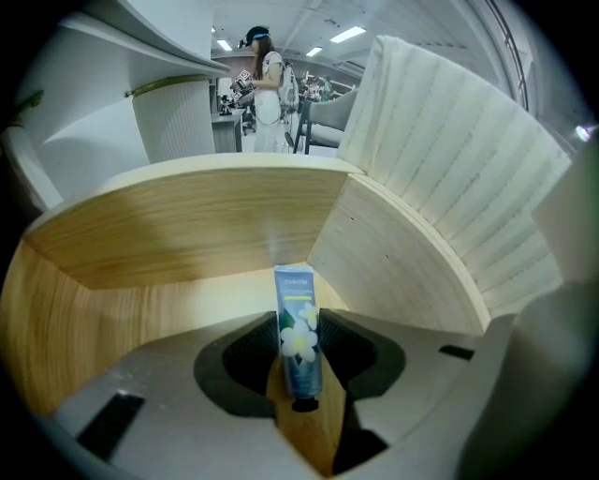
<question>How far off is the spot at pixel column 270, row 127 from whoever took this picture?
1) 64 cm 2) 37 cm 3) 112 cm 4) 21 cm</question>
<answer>3</answer>
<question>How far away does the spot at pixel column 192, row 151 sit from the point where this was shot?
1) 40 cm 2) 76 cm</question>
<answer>1</answer>
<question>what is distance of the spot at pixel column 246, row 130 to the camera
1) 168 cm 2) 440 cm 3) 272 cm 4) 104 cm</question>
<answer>3</answer>
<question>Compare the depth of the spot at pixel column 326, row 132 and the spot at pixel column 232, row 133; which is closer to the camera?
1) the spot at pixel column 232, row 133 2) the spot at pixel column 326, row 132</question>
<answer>2</answer>
